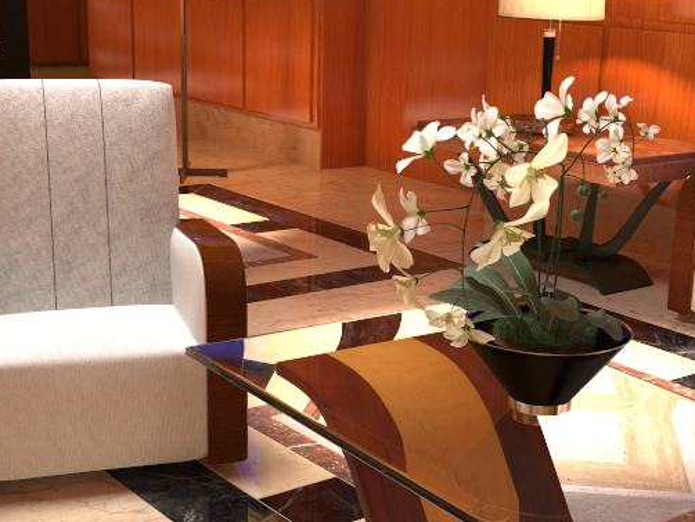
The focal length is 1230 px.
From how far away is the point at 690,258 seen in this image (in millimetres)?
4547

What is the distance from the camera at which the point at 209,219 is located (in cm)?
628

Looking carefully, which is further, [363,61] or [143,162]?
[363,61]

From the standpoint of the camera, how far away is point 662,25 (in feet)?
17.9

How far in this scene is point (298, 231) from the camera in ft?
19.9

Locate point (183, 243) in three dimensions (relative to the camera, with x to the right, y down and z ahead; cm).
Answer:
(-43, -5, 329)

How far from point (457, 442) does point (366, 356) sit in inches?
19.8

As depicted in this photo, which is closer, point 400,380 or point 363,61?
point 400,380

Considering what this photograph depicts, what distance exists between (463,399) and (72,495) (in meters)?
1.19

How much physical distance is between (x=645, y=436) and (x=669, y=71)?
3.55 meters

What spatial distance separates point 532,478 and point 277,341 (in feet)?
2.83

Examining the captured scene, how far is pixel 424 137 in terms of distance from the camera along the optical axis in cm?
213

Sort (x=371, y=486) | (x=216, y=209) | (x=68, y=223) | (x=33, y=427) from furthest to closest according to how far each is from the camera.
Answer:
1. (x=216, y=209)
2. (x=68, y=223)
3. (x=33, y=427)
4. (x=371, y=486)

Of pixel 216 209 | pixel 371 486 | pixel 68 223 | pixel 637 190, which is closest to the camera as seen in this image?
pixel 371 486

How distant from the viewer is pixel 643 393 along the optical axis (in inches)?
95.6

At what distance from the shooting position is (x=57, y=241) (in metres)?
3.34

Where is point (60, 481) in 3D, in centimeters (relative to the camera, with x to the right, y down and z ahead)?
(-73, 56, 317)

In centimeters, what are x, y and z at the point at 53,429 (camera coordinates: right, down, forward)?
(-71, 41, 303)

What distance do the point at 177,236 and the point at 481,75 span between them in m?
3.94

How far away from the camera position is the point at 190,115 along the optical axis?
9.09 metres

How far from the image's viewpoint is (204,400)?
10.3 feet

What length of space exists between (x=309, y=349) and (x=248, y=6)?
585 cm
